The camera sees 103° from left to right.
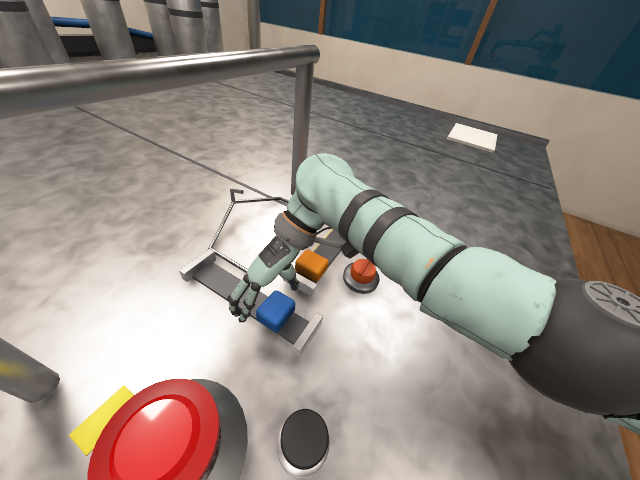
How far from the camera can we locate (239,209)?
700 millimetres

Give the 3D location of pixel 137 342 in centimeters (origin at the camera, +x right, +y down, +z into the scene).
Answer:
(-30.0, 16.8, 42.0)

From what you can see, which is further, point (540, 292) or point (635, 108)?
point (635, 108)

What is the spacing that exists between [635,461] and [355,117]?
201.7 centimetres

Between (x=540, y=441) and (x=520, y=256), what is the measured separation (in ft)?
1.49

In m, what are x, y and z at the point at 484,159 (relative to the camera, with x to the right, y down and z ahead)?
(0.744, -0.364, 1.157)

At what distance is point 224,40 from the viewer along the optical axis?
120.89 inches

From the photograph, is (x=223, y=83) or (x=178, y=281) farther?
(x=223, y=83)

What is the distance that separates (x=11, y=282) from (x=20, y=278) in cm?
1.2

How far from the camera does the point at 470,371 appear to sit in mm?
448

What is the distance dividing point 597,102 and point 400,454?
310.4 centimetres

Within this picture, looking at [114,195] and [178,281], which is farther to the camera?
[114,195]

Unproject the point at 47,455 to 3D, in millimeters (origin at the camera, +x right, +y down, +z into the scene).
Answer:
(-334, 264, 313)

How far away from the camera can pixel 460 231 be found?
742 millimetres

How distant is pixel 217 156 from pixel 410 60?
257.3 centimetres

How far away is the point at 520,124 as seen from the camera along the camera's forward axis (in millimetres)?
2403

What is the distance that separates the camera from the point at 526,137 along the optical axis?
139.7cm

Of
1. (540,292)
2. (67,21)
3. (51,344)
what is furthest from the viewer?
(67,21)

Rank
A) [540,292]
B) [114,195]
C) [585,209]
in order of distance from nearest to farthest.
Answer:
1. [540,292]
2. [114,195]
3. [585,209]

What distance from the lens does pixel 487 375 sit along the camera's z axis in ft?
1.47

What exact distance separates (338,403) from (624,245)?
3313 mm

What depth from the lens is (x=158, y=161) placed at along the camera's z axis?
83.1cm

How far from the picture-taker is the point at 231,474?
12.18 inches
